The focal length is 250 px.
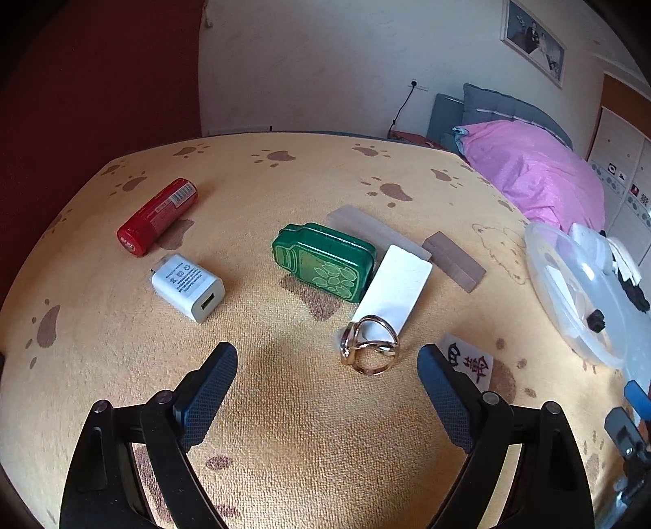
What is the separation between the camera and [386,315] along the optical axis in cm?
14.7

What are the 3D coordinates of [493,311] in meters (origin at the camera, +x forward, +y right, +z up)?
(0.177, 0.143, -0.030)

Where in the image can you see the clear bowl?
[570,285]

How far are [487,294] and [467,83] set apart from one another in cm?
179.1

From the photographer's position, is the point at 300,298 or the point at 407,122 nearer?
the point at 300,298

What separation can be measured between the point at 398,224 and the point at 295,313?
0.145 metres

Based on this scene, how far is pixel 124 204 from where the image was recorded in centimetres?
22.7

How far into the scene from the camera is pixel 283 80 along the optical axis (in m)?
1.153

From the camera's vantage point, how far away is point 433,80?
122.7cm

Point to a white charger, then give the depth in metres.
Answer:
[188,287], 0.136 metres

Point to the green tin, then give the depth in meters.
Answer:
(324, 261), 0.147 meters

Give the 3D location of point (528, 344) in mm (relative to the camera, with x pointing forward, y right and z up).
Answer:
(156, 173, -58)

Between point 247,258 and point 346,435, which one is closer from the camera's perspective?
point 346,435

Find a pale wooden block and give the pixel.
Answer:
(376, 230)

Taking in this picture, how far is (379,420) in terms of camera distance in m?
0.117

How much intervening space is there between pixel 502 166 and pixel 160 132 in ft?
5.421

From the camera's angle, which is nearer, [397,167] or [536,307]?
[536,307]

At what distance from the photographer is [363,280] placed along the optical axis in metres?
0.147

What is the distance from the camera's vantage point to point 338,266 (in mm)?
145

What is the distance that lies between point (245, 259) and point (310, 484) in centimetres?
15.8

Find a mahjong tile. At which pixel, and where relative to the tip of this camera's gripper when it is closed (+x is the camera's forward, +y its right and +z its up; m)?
[472,362], offset (-0.007, 0.087, -0.017)

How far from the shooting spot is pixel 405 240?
199mm

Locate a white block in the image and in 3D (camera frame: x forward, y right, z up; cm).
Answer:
(394, 287), at (14.8, 4.1, -0.7)
